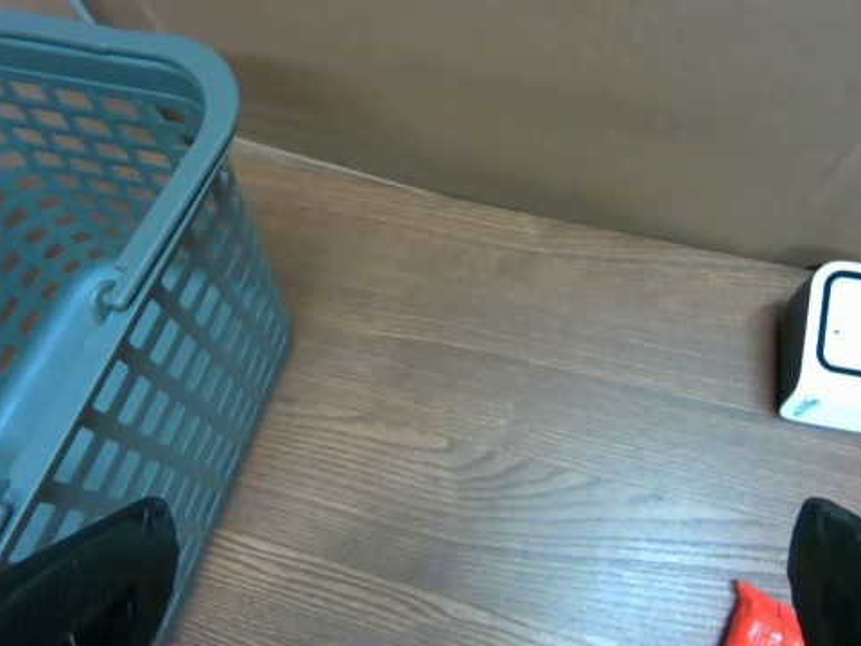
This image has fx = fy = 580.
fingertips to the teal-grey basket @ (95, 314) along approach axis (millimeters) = 179
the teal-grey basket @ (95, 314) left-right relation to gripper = left
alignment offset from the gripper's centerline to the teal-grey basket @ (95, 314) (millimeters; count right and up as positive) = (-181, -45)
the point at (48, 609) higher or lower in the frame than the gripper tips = lower
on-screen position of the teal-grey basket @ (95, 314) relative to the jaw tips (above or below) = above
